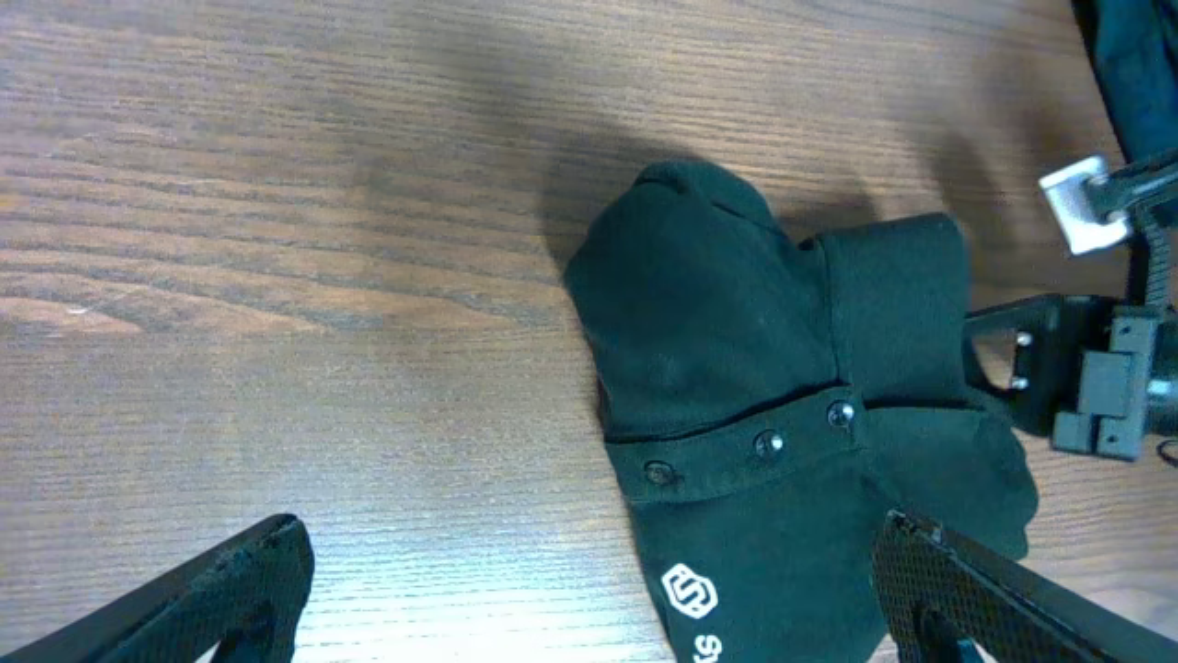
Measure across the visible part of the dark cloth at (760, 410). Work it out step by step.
True size ≈ 17.1 cm
Edges: (609, 455), (959, 353)
Size in the image = √((959 − 609)² + (455 − 353)²) = 365 px
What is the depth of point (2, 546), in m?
0.23
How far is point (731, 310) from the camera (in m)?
0.24
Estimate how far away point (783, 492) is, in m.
0.26
